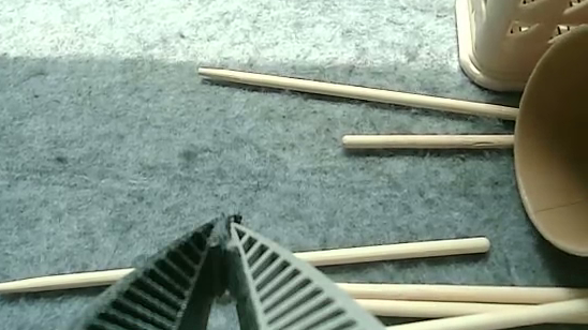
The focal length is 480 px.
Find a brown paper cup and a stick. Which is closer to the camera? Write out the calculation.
Brown paper cup: at (550, 133), depth ~ 18.9 cm
Stick: at (219, 74), depth ~ 24.3 cm
Compare the depths: 18.9 < 24.3
Closer: brown paper cup
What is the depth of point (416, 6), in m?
0.25
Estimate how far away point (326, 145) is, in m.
0.21
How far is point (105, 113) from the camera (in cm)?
24.4
